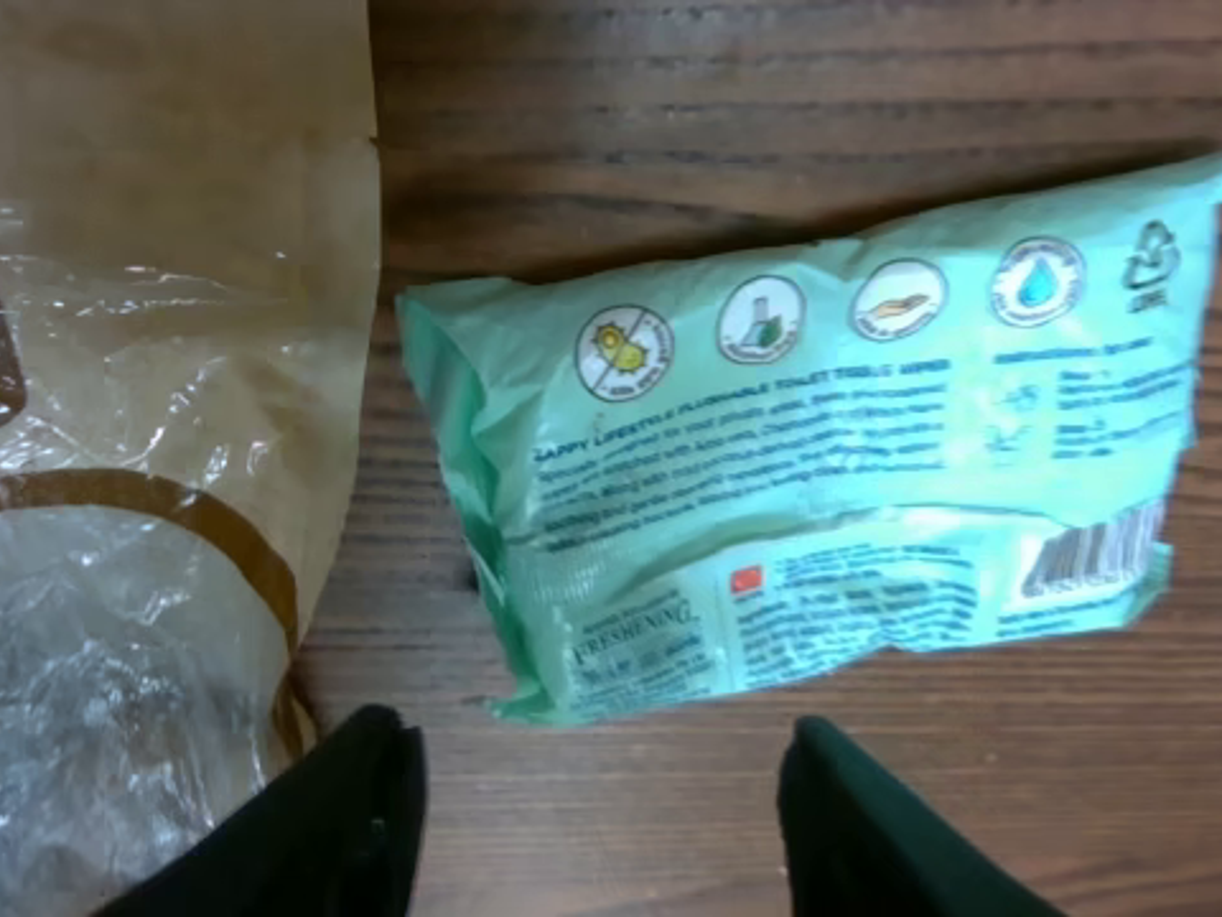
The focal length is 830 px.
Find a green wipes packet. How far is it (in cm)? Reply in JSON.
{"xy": [826, 434], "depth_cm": 11.9}
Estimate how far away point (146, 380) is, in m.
0.108
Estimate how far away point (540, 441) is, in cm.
11.2
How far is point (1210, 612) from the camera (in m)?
0.175
